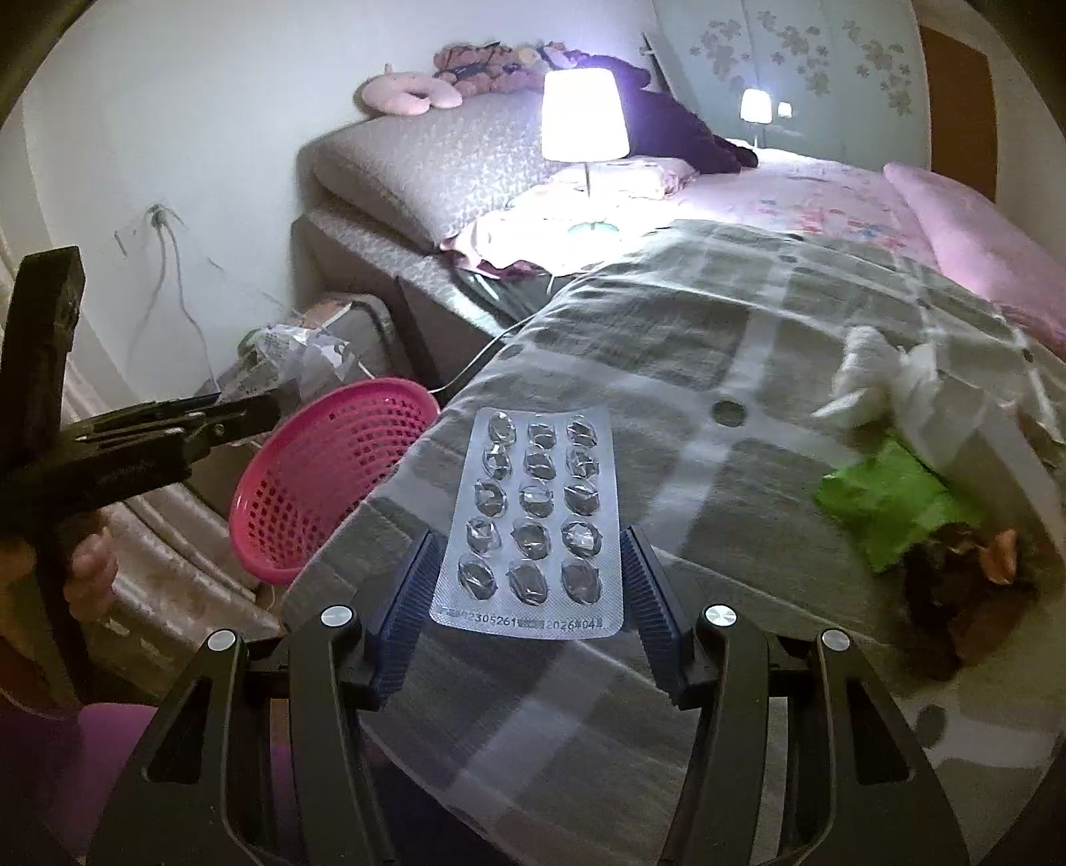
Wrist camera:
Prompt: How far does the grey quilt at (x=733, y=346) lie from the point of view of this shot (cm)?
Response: About 19.8cm.

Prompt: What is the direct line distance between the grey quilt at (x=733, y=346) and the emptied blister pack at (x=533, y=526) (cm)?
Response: Roughly 15.0cm.

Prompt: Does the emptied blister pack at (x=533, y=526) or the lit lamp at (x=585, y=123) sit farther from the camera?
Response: That would be the lit lamp.

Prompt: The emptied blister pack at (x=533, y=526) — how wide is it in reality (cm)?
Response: Around 5.4cm, I'd say.

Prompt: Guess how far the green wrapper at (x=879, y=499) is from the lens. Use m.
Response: Around 0.107m.

